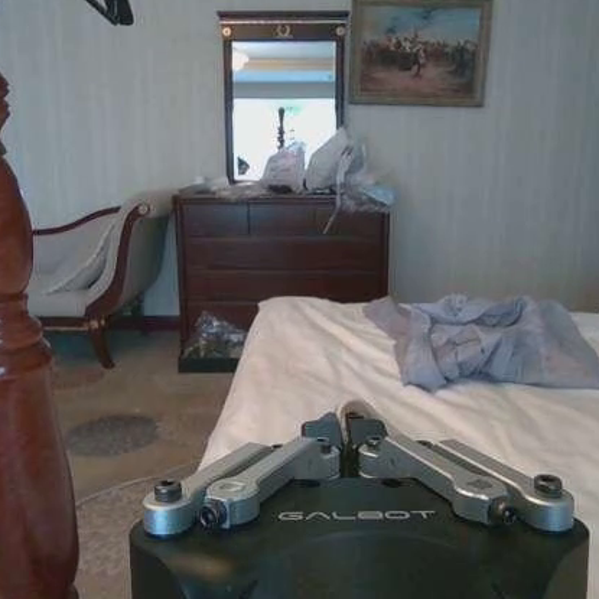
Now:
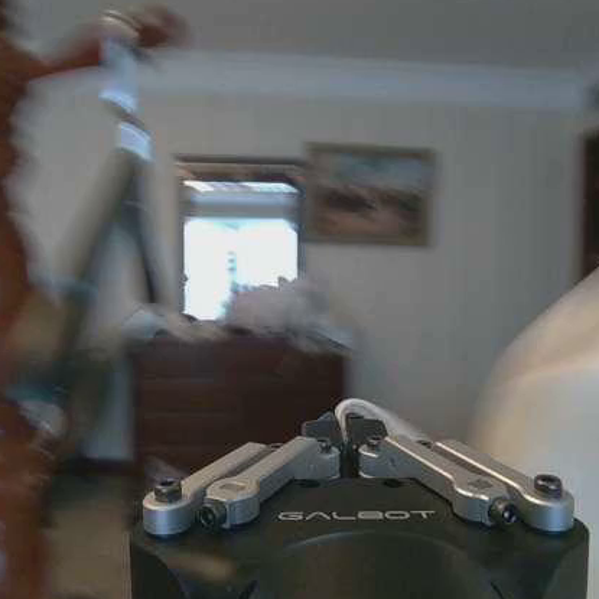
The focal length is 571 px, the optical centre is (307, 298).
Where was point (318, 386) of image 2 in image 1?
[362, 243]
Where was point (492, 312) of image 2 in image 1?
[546, 177]
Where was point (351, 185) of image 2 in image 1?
[399, 40]
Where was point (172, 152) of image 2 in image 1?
[216, 9]
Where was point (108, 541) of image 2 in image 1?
[163, 379]
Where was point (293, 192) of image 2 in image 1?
[337, 49]
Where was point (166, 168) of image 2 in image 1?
[212, 26]
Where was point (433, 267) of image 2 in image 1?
[485, 129]
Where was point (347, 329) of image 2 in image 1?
[389, 188]
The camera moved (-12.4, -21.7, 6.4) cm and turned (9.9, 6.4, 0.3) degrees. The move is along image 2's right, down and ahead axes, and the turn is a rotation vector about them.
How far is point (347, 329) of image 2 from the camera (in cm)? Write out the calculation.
In image 1: (389, 188)
Lens distortion: small
Corrected for the turn = (389, 188) rotated by (-9.9, -6.4, -0.3) degrees = (323, 288)
Disparity in y = 288 - 329 = -41 px
Pixels from centre = 288 - 298 = -10 px
Depth = (focal length * move down - pixels from centre * move ahead) / disparity = (571 * (-21.7) - (-10) * 6.4) / (-41) = (-12390.7 - (-64)) / (-41) = -12326.7 / (-41) = 300.7 cm
